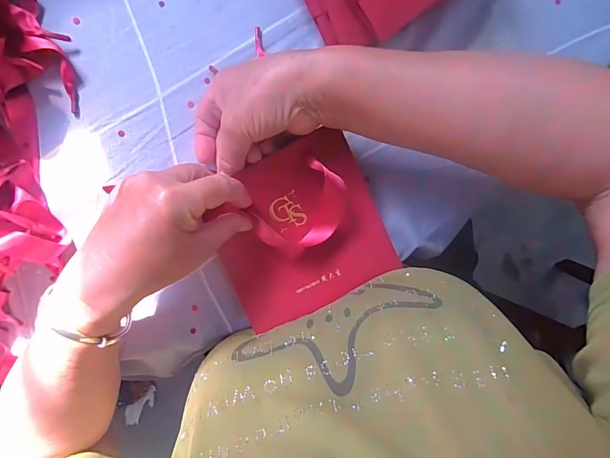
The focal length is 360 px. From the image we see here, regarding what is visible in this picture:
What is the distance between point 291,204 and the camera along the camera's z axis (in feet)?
0.975

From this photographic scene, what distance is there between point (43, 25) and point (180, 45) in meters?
0.115

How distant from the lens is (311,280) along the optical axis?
1.016 feet

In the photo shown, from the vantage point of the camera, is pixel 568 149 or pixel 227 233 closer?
pixel 568 149

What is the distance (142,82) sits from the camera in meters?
0.309

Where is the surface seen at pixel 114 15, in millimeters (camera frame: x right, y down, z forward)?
(-168, -186, 305)

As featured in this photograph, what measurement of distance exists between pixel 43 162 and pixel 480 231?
564mm

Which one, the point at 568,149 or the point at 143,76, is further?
the point at 143,76

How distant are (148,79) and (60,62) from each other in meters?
0.071

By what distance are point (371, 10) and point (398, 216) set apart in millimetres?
165

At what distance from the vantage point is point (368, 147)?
0.324 metres

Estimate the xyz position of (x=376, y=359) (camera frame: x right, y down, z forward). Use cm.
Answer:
(4.7, 8.6, 23.5)

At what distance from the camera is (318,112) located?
0.246 metres

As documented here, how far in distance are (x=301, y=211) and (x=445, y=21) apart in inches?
8.67

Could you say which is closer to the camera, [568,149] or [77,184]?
[568,149]

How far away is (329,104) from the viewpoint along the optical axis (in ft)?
0.773

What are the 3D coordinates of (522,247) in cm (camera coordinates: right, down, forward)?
(30.6, 2.7, 51.4)

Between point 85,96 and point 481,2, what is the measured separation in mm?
367

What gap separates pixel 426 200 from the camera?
324mm

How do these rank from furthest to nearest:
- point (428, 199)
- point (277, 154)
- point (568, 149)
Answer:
point (428, 199), point (277, 154), point (568, 149)

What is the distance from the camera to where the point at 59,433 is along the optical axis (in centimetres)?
25.3

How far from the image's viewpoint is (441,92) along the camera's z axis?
214 mm

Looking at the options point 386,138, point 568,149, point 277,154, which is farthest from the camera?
point 277,154
